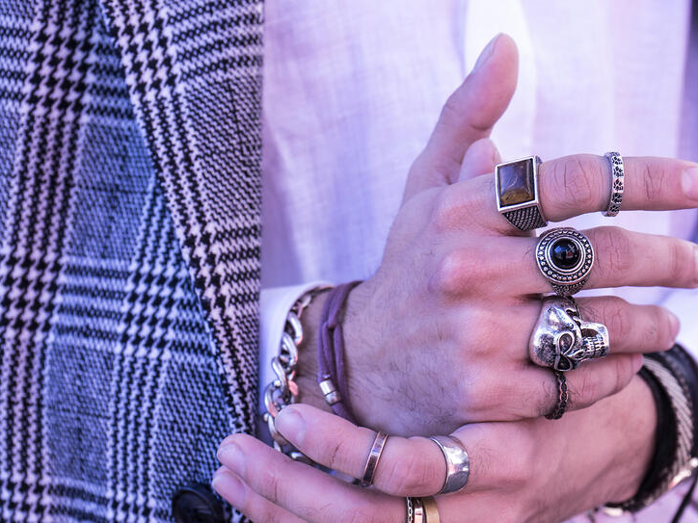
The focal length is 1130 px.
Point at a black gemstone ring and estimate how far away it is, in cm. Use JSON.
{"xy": [564, 259], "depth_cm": 35.9}
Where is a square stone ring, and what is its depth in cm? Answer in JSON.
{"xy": [520, 193], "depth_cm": 35.5}
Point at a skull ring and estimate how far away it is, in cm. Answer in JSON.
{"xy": [565, 336], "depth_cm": 36.6}
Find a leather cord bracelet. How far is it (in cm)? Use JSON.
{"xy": [659, 446], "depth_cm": 44.2}
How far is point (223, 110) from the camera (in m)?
0.39
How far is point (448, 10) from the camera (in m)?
0.44
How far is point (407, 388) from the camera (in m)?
0.38
